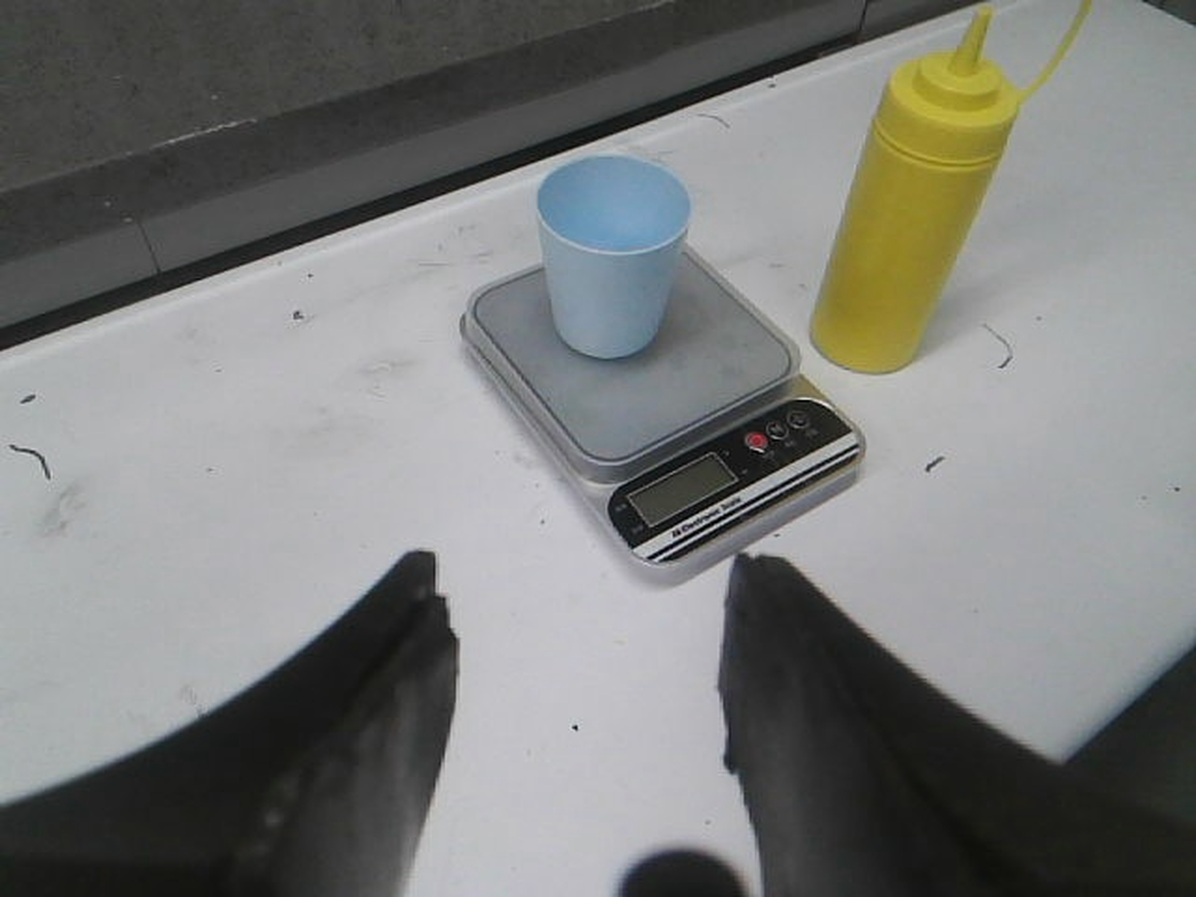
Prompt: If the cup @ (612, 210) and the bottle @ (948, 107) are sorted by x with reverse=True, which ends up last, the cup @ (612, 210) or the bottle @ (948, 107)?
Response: The cup.

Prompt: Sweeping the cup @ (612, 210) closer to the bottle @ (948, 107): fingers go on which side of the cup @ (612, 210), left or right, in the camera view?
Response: Left.

